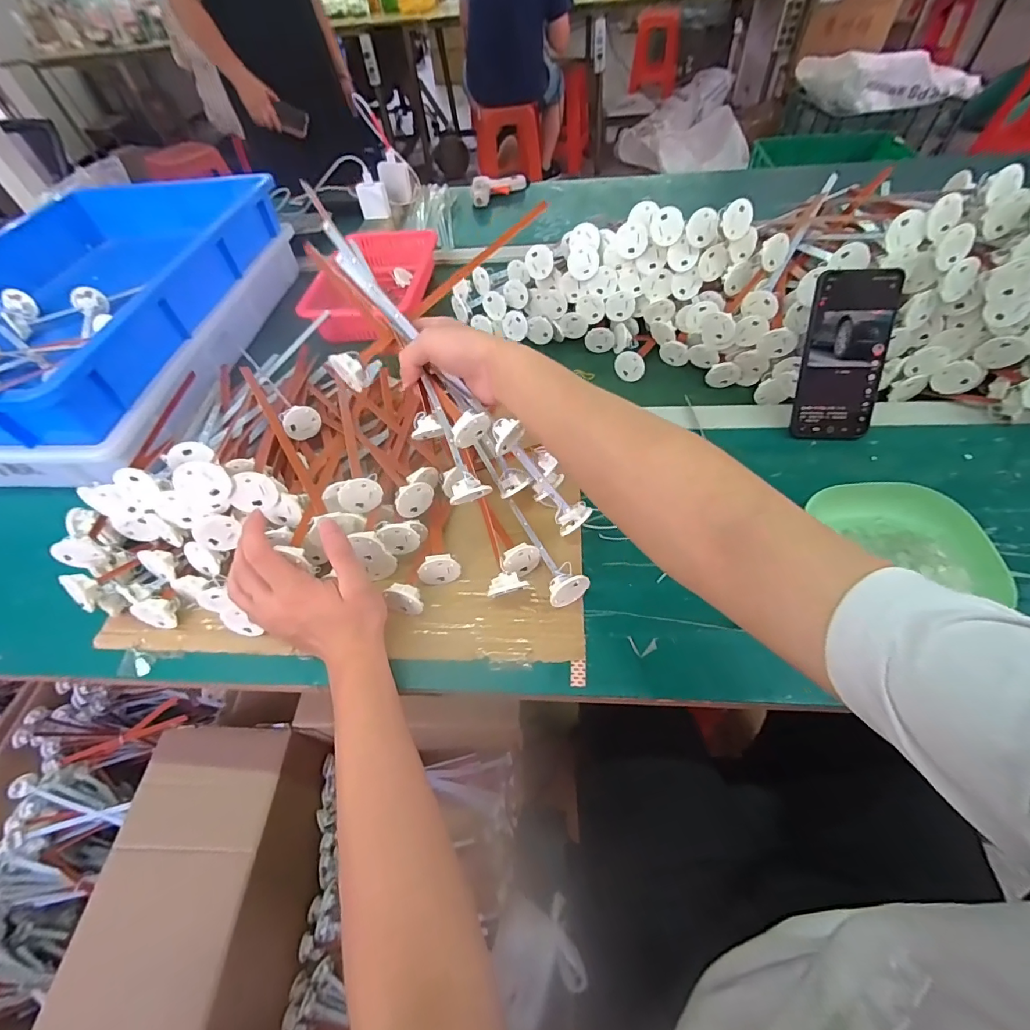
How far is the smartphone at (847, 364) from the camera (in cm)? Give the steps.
Edge pixels: (864, 269), (828, 439)
Actual span across the view ≈ 18.4 cm
Span in the image = √((864 − 828)² + (439 − 269)²) = 174 px
Focal length ≈ 450 px
Distance from the camera = focal length × actual span / span in the image = 450 × 18.4 / 174 = 47.6 cm
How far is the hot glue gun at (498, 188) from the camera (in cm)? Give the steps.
Edge pixels: (471, 193), (527, 185)
Actual span across the view ≈ 12.1 cm
Span in the image = √((527 − 471)² + (193 − 185)²) = 57 px
Distance from the camera = focal length × actual span / span in the image = 450 × 12.1 / 57 = 95.5 cm
